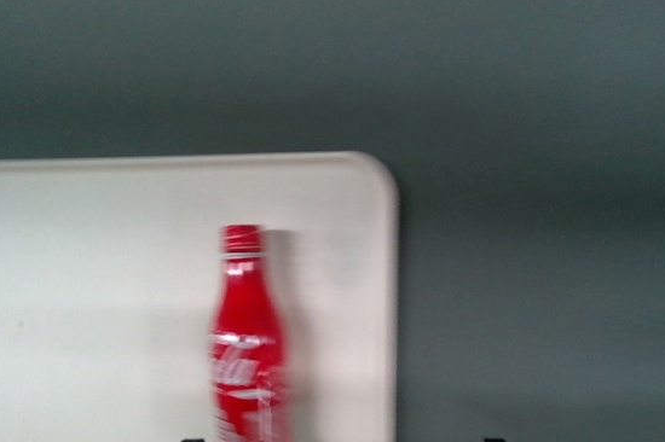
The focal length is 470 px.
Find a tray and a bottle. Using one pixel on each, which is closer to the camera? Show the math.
Tray: pixel (98, 272), depth ≈ 36.2 cm
Bottle: pixel (250, 390), depth ≈ 30.5 cm
Comparison: 30.5 < 36.2
Answer: bottle
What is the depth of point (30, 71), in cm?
36.1
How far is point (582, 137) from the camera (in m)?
0.307
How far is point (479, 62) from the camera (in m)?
0.314
